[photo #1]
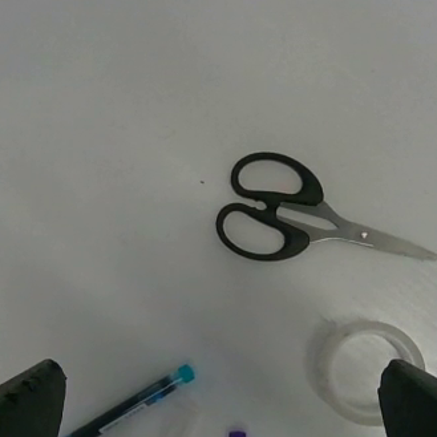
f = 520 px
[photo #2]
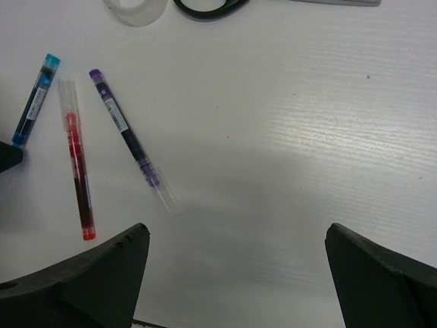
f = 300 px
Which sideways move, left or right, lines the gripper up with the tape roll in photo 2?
left

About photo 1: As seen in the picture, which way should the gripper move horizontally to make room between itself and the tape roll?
left

